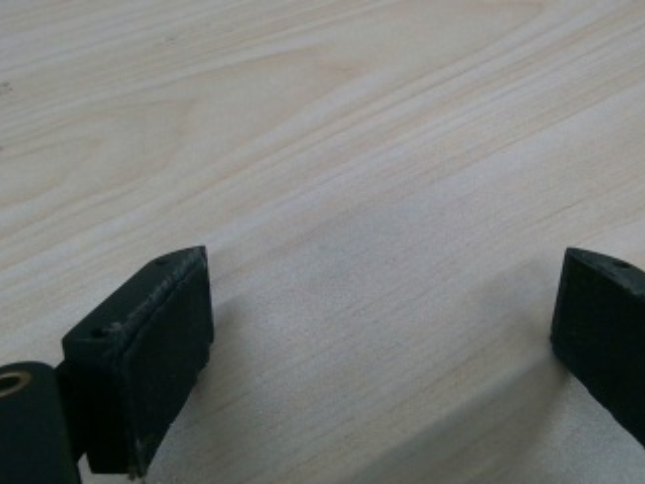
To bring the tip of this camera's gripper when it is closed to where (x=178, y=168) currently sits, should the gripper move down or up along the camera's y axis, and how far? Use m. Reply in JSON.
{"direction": "up", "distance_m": 0.030}

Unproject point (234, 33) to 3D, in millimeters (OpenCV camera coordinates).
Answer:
(-32, -78, 164)

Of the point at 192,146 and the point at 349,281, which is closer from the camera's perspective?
the point at 349,281

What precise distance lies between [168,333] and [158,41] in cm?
13.1

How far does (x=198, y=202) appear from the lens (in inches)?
5.21

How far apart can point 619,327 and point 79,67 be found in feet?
0.593

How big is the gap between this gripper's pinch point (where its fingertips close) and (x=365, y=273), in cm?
0.8

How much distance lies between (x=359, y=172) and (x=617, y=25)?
11.8 cm

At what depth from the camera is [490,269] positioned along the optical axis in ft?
0.387

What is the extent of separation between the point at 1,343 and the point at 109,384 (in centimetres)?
7.6

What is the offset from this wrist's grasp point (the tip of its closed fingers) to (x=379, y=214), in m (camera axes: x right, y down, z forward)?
(0.001, -0.015, 0.014)

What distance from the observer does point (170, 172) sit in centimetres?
13.8

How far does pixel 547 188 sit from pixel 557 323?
0.154 ft

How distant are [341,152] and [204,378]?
0.251ft

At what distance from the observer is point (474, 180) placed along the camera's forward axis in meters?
0.131

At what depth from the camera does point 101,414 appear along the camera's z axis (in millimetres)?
65

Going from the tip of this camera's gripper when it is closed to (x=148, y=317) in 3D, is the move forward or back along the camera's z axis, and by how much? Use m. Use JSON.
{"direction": "back", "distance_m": 0.043}

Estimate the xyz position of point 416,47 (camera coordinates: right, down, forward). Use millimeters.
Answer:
(34, -70, 157)

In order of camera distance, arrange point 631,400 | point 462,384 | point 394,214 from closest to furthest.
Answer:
point 631,400, point 462,384, point 394,214

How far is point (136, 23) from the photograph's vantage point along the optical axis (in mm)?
170

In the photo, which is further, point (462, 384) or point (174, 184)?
point (174, 184)

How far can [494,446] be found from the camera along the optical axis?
0.099 metres

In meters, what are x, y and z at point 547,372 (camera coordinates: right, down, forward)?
(0.056, 0.032, 0.106)

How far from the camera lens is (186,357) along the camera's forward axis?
0.083 meters

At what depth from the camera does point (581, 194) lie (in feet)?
0.416

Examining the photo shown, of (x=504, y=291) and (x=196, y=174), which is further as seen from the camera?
(x=196, y=174)

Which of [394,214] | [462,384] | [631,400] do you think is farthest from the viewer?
[394,214]
